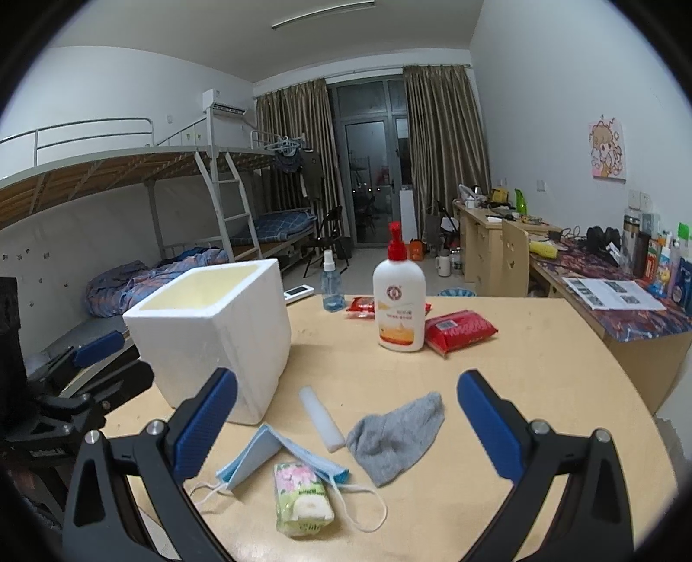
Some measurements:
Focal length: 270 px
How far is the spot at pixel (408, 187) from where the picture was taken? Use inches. 137.4 in
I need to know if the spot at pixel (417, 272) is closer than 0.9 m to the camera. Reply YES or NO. YES
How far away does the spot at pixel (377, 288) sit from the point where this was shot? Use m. 0.389 m
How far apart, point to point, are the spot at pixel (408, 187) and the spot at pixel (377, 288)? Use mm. 3543 mm
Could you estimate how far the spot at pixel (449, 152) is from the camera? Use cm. 300.3 cm
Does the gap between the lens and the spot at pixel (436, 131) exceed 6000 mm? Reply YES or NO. NO
